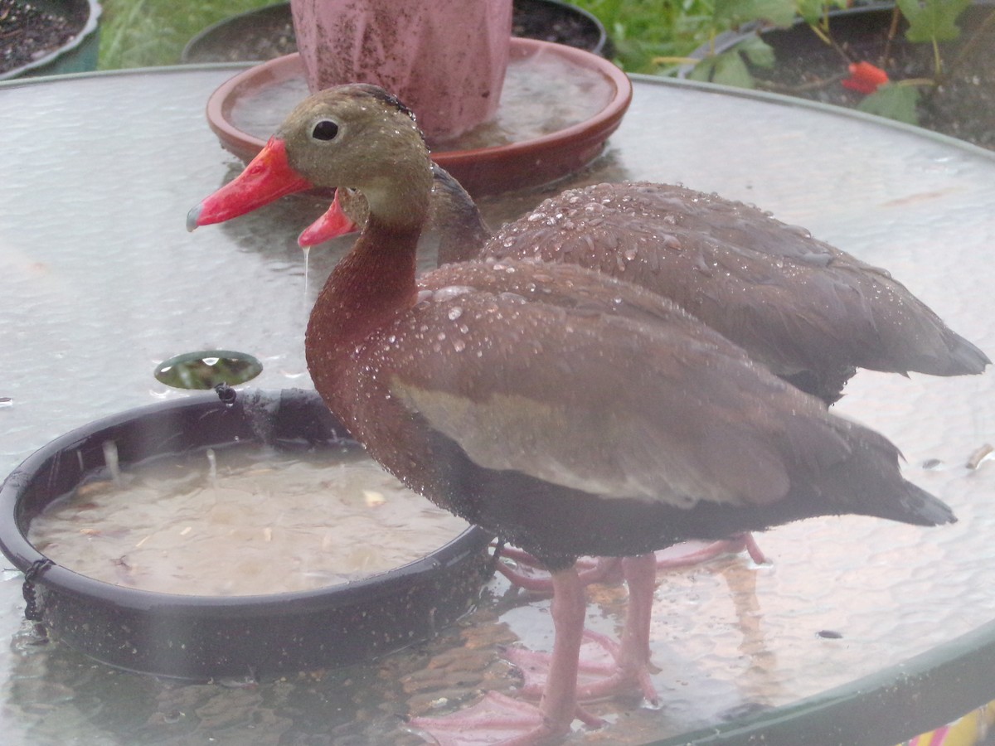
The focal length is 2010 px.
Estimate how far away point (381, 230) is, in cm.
87.0
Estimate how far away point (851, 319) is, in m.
0.929
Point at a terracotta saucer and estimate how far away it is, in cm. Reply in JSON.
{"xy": [458, 161], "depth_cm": 119.0}
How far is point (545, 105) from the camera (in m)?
1.323
